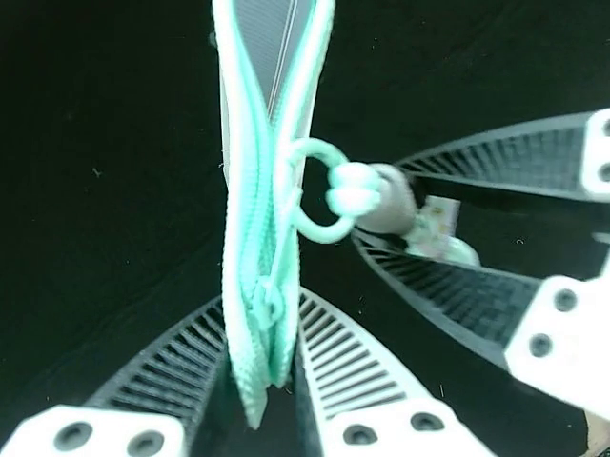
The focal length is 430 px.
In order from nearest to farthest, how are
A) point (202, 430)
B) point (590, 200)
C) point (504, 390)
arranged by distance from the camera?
point (202, 430) < point (590, 200) < point (504, 390)

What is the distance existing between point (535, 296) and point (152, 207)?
10.86 inches

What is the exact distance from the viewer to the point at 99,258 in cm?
32.5

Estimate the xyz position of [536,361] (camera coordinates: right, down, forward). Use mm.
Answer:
(54, 32, 102)

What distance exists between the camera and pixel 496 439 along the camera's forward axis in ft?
0.870

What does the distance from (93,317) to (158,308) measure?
5.1cm

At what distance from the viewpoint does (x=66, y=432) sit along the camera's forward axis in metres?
0.073

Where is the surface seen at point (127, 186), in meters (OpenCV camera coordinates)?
(-0.135, -0.029, 0.328)

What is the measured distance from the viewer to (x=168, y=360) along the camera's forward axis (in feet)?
0.311

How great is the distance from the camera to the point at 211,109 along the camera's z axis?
324 mm

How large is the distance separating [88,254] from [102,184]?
0.179ft

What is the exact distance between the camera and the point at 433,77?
0.984 ft

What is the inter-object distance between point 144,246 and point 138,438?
0.869 ft

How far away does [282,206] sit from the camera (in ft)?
0.339

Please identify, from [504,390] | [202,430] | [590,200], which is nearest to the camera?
[202,430]

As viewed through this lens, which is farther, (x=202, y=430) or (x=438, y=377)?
(x=438, y=377)

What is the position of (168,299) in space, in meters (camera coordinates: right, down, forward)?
(-0.098, 0.054, 0.312)

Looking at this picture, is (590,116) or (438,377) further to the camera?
(438,377)

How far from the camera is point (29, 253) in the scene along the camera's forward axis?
0.335 m

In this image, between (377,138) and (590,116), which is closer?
(590,116)

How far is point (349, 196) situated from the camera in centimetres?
12.0

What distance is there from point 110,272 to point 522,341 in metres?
0.293

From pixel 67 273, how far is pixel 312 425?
305 mm
